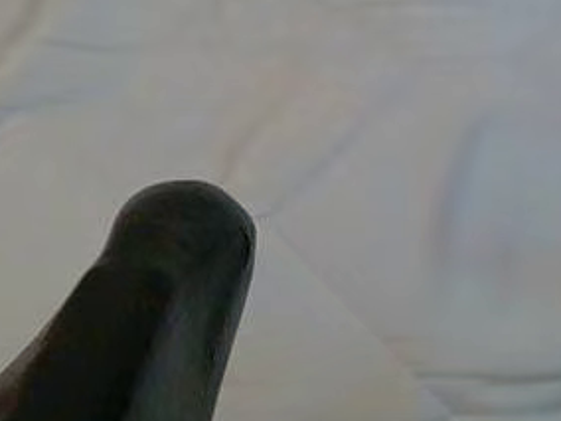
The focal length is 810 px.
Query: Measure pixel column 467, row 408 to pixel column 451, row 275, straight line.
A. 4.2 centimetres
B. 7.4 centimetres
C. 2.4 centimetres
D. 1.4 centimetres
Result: A
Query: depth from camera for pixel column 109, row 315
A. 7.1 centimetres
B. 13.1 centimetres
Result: A
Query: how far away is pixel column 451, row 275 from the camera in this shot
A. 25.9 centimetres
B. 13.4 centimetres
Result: A
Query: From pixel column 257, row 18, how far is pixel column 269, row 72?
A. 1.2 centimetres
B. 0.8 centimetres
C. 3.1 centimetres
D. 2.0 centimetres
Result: C
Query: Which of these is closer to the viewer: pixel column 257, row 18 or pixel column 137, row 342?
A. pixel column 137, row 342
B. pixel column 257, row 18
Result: A
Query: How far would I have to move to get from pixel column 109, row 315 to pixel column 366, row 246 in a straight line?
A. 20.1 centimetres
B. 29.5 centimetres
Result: A
